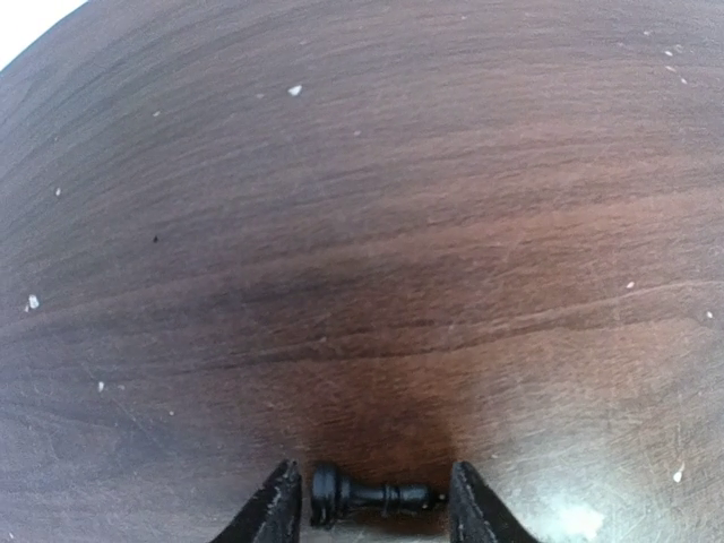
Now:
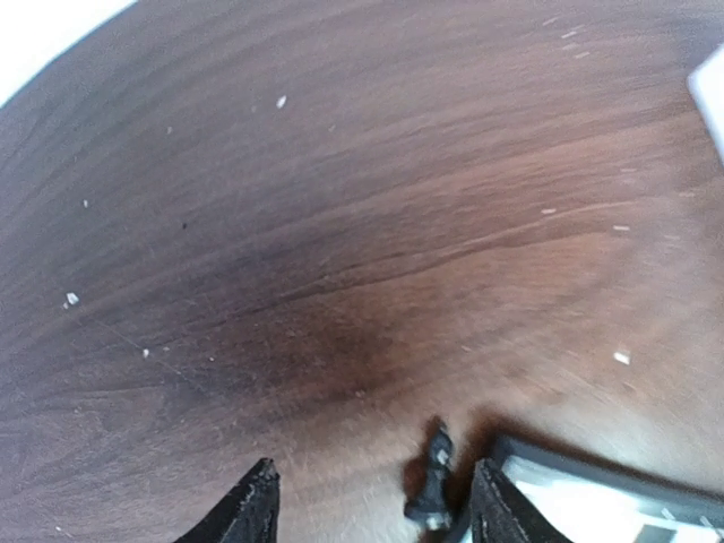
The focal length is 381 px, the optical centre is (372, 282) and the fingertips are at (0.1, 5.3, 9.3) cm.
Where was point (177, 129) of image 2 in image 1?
[165, 113]
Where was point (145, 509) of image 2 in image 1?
out of view
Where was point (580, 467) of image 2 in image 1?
out of view
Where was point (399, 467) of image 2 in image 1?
out of view
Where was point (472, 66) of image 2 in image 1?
[553, 73]
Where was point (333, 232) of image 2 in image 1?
[340, 279]
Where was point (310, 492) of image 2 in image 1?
out of view
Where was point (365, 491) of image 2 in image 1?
out of view
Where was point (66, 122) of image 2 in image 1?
[56, 93]
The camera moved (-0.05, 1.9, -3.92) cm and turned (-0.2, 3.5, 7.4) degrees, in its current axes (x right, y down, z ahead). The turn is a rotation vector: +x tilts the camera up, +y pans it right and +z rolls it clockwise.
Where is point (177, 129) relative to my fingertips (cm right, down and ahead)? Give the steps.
Same point in image 1: (165, 113)
Lens distortion: large, but it mostly cancels out here
With the camera's turn undone = (165, 113) rotated by (0.2, -3.5, -7.4) degrees = (112, 136)
Shift in x = 112 − 177 = -65 px
Pixels from centre = 112 − 372 = -260 px
Depth = (focal length × move right − pixels from centre × move ahead) / shift = (381 × (-0.05) − (-260) × (-3.92)) / (-65) = (-19.05 − 1019.2) / (-65) = -1038.25 / (-65) = 16.0 cm
Right of the camera ≈ -9.6 cm
Down from the camera ≈ -7.5 cm
Offset = (right, down, depth) − fingertips = (-9.6, -7.5, 16.0) − (0.1, 5.3, 9.3) = (-9.7, -12.8, 6.7) cm
Would the fingertips close on that exact spot? no
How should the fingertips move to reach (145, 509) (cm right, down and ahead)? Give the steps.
Same point in image 1: out of view, so can't triangulate
Depth ≈ 13.8 cm
Right of the camera ≈ -10.9 cm
Down from the camera ≈ 10.9 cm
Offset = (right, down, depth) − fingertips = (-10.9, 10.9, 13.8) − (0.1, 5.3, 9.3) = (-11.0, 5.6, 4.5) cm
Would the fingertips close on that exact spot? no
